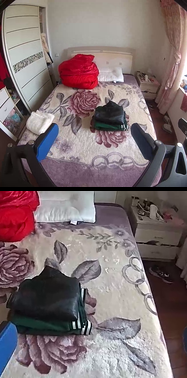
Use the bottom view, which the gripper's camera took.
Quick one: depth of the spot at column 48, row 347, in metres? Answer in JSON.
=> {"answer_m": 0.868}
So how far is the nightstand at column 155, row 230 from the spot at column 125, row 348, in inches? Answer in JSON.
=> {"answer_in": 57.3}
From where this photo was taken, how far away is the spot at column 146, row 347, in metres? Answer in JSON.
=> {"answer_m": 0.936}
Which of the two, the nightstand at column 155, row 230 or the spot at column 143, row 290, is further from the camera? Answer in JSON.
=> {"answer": "nightstand at column 155, row 230"}
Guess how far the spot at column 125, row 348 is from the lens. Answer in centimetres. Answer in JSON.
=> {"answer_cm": 92.3}
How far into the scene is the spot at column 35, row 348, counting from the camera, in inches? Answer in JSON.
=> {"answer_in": 33.6}
